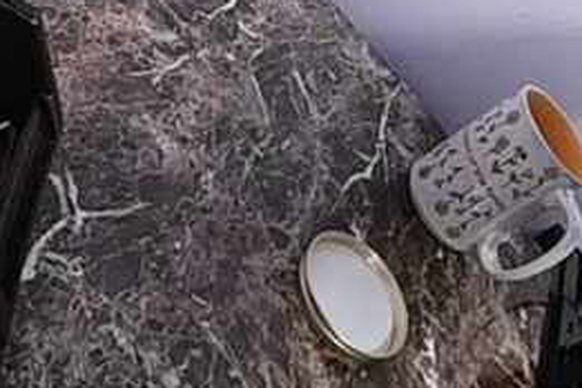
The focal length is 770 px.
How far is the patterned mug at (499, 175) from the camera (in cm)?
56.9
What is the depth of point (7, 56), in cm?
27.5
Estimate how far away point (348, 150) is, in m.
0.555
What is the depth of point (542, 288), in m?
0.707
